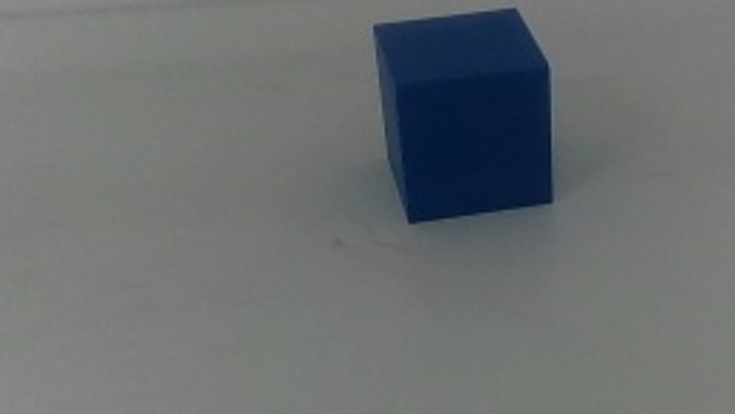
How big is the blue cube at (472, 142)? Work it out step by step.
Real size ≈ 7.0 cm
Endpoints: (456, 14), (481, 214)
Size in pixels = √((481 − 456)² + (214 − 14)²) = 202 px
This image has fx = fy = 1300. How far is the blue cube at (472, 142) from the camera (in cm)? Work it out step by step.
Depth = focal length × real size ÷ size in pixels = 1300 × 7.0 ÷ 202 = 45.0 cm
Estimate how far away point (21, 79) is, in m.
0.56
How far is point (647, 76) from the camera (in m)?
0.54
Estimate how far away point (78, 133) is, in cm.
51.5
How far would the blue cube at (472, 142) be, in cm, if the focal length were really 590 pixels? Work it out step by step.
Depth = focal length × real size ÷ size in pixels = 590 × 7.0 ÷ 202 = 20.4 cm
